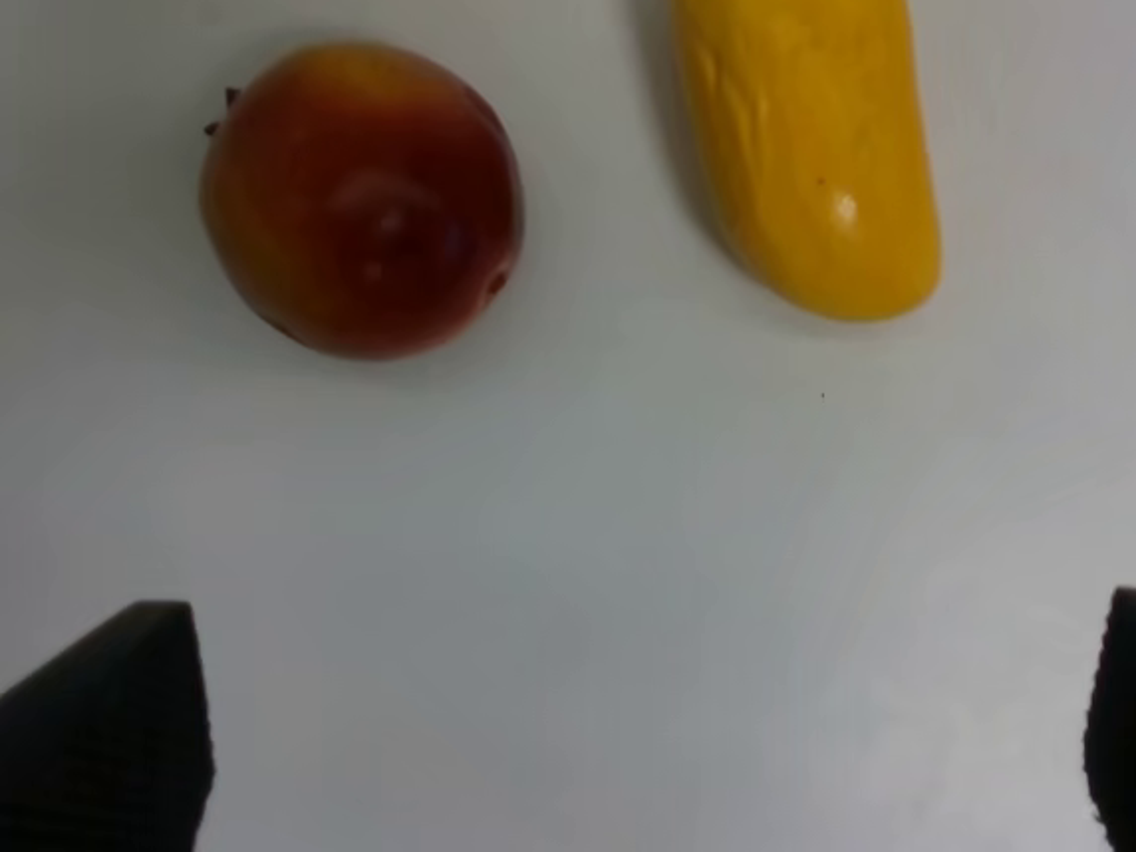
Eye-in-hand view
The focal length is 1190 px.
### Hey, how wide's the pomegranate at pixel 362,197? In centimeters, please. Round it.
roughly 8cm

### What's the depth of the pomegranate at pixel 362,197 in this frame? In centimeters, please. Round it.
Maybe 28cm.

